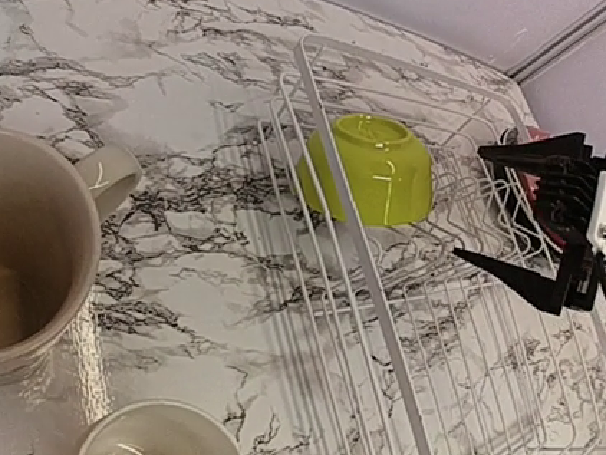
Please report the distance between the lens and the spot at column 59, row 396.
Approximately 25.5 centimeters
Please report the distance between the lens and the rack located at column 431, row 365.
Approximately 42.8 centimeters
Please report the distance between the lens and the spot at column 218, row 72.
Approximately 44.0 centimeters
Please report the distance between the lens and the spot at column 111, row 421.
Approximately 17.9 centimeters
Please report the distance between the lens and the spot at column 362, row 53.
Approximately 59.2 centimeters
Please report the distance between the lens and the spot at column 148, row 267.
Approximately 32.4 centimeters
